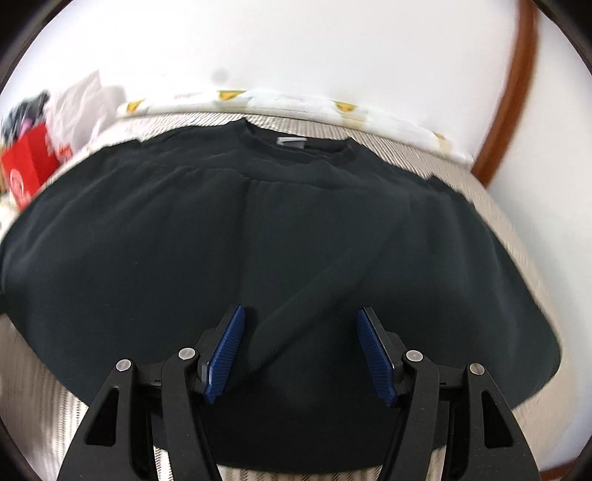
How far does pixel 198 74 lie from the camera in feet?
1.198

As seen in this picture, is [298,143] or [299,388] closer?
[299,388]

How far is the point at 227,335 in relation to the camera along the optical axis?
8.6 cm

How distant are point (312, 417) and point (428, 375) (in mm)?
64

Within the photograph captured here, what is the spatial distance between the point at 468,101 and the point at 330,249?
2.130ft

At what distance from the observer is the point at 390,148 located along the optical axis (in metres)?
0.401

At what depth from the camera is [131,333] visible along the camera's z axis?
0.306ft

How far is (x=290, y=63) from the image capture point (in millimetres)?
371

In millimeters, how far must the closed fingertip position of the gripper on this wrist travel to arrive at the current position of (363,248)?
61

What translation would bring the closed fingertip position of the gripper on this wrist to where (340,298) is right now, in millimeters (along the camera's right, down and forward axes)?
(22, -8, 0)

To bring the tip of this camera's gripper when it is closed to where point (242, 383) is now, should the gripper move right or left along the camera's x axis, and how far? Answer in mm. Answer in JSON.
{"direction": "left", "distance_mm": 29}

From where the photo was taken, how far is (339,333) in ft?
0.384

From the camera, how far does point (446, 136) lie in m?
0.478

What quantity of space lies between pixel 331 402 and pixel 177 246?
129 millimetres

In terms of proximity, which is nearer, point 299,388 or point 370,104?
point 299,388

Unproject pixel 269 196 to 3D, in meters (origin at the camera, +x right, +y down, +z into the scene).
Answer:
(-0.025, -0.042, 0.175)

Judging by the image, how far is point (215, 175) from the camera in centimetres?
18.1

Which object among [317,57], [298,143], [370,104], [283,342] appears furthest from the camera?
[370,104]

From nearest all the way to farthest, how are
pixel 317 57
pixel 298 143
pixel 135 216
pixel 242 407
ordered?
pixel 242 407 < pixel 135 216 < pixel 298 143 < pixel 317 57

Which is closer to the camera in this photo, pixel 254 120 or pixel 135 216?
pixel 135 216

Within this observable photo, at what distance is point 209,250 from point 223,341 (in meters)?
0.069

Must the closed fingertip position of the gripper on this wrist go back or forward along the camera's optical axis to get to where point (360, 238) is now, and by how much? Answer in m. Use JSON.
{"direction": "forward", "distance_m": 0.030}

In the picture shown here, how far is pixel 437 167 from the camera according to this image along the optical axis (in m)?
0.408

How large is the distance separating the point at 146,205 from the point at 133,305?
0.270ft

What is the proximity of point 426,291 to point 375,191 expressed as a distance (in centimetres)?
10.3

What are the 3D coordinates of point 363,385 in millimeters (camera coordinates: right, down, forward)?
(33, 71, 102)

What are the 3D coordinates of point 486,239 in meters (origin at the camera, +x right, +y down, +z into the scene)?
(0.203, -0.011, 0.189)
